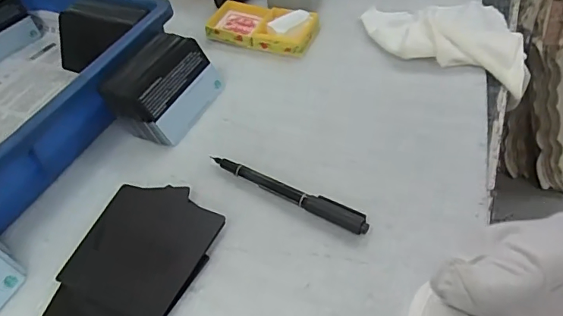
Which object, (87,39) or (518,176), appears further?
(518,176)

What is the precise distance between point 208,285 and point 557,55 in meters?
1.052

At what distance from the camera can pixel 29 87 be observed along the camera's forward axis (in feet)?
1.471

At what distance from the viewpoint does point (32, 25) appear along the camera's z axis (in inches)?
19.93

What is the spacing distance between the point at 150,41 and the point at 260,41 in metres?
0.109

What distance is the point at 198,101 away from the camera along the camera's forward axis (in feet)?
1.357

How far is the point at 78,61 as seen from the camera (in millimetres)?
455

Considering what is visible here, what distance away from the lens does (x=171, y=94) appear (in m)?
0.388

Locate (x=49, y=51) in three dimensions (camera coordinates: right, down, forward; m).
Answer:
(-0.244, -0.112, 0.485)

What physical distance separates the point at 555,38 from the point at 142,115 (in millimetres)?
1065

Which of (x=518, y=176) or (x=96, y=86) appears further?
(x=518, y=176)

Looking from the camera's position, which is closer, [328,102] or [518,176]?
[328,102]

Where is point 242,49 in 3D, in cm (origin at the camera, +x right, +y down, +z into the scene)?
(-4.0, -11.0, 47.1)

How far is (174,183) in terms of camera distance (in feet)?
1.189

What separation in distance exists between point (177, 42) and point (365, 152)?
18.7 centimetres

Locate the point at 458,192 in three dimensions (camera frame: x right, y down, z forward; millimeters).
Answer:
(128, 25, 337)

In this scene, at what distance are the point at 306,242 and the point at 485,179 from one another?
0.144 m

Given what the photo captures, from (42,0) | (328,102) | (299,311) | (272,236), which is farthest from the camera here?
(42,0)

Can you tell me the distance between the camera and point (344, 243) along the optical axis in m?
0.313

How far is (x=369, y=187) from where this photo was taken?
343 millimetres

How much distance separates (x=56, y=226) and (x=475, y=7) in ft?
1.479

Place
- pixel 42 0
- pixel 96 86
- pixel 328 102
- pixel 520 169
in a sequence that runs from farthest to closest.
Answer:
pixel 520 169 → pixel 42 0 → pixel 328 102 → pixel 96 86

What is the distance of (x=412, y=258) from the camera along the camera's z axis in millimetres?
301
